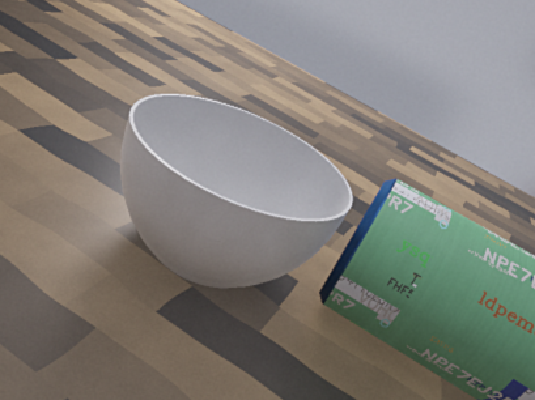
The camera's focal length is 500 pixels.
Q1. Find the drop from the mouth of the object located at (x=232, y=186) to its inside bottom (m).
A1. 0.053 metres

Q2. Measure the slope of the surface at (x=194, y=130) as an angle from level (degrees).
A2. 80 degrees

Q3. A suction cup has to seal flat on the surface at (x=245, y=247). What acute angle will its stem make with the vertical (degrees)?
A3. 80 degrees

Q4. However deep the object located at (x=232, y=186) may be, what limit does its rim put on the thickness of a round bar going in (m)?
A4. 0.107 metres

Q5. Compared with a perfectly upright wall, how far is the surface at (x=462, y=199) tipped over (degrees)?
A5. 90 degrees

